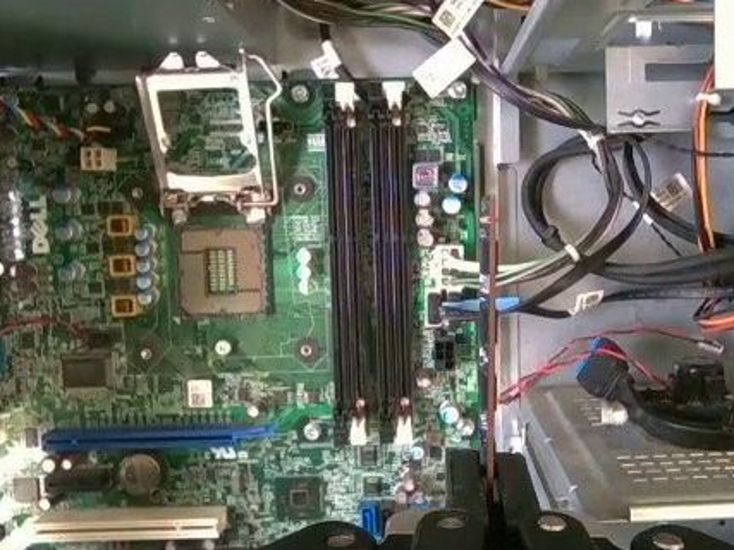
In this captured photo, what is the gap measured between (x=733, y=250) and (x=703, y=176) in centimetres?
3.1

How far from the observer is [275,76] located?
294 mm

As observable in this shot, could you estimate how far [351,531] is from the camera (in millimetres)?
111

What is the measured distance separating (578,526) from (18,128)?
0.311 metres

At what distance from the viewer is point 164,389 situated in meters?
0.335

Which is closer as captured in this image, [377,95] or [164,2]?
[164,2]

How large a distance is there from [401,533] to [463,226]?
207 millimetres

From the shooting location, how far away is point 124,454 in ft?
1.106

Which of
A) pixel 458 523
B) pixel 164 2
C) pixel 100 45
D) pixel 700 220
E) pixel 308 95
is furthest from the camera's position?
pixel 308 95

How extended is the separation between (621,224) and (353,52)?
154 millimetres

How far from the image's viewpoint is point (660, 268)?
0.265 m

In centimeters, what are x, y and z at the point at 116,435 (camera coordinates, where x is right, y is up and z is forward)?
(-11.5, -7.4, 32.8)

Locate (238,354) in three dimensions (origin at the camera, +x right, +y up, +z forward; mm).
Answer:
(-60, -38, 330)

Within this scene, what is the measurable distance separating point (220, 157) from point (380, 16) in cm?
9.7

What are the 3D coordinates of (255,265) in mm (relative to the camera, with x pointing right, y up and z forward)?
(-51, 5, 322)

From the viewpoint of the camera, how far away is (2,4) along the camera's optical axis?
0.759ft

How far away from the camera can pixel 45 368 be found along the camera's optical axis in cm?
33.9

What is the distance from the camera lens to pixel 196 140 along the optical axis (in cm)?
32.2

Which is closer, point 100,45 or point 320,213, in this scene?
point 100,45

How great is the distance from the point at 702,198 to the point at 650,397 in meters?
0.087

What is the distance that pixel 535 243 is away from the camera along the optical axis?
32.4 centimetres

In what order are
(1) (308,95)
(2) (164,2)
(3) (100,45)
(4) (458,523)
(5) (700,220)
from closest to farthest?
(4) (458,523) < (2) (164,2) < (5) (700,220) < (3) (100,45) < (1) (308,95)

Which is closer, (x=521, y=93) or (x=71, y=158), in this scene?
(x=521, y=93)
